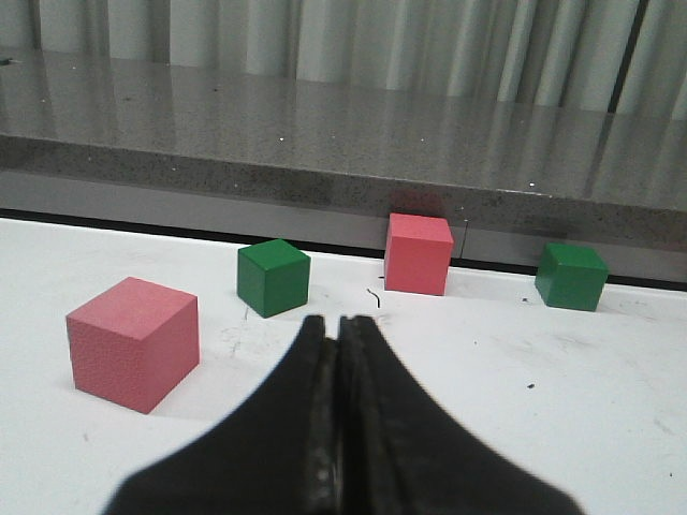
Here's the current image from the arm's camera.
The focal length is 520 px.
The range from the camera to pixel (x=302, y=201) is 57.4cm.
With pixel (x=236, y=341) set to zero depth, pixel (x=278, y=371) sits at -33.8cm.
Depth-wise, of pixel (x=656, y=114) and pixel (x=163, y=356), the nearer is pixel (x=163, y=356).
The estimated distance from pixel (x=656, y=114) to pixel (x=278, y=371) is 128.7cm.
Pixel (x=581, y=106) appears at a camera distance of 114.3cm.
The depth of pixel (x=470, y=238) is 58.1cm.
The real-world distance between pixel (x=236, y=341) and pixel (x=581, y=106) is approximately 99.8cm.
